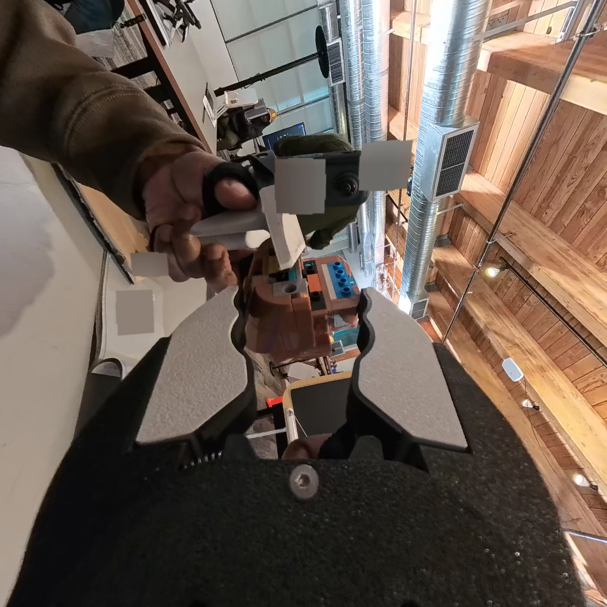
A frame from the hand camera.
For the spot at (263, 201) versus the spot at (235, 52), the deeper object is the spot at (235, 52).
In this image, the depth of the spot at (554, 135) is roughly 2.2 metres.
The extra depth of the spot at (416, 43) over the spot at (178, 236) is 3.3 metres.
